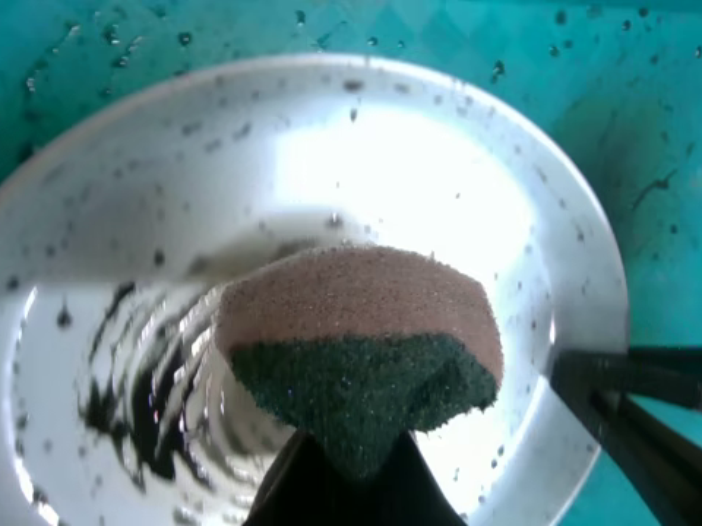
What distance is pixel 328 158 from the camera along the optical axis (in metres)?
0.129

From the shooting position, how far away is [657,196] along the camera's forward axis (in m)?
0.184

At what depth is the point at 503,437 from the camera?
172 millimetres

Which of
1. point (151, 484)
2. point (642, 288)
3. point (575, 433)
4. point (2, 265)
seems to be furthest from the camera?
point (642, 288)

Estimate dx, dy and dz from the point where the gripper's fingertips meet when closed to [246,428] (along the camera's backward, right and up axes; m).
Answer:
(-0.041, -0.030, -0.014)

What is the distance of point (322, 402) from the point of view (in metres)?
0.071

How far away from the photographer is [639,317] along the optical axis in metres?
0.196

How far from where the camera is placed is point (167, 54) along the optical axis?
0.393 ft

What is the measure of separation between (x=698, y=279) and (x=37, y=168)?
0.800 ft

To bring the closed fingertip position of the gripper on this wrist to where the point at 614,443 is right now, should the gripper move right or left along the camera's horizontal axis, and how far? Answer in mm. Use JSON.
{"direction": "right", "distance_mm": 78}

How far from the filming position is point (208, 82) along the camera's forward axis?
11.6cm

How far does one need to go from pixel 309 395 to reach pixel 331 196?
7.2 centimetres

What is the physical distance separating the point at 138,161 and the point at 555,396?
151 mm

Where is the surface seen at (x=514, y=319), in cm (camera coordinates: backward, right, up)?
(-15.6, 5.4, -1.9)

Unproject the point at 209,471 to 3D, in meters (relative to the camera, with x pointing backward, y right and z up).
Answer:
(-0.136, -0.041, -0.060)

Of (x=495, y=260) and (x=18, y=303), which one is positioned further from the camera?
(x=495, y=260)

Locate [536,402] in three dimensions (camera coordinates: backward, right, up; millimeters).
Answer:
(-169, 66, -50)

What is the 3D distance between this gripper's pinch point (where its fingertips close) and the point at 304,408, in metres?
0.027

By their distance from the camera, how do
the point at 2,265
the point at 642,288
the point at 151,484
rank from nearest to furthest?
the point at 2,265 → the point at 151,484 → the point at 642,288

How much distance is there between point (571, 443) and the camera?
0.163m

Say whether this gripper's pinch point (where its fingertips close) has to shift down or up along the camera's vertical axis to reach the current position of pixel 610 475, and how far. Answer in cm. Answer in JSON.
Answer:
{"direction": "down", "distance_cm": 6.1}

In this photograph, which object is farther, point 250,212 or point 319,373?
point 250,212

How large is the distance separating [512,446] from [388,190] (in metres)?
0.106

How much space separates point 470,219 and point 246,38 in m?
0.082

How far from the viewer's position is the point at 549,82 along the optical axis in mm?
157

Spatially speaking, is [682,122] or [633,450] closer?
[633,450]

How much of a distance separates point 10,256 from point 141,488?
0.071 meters
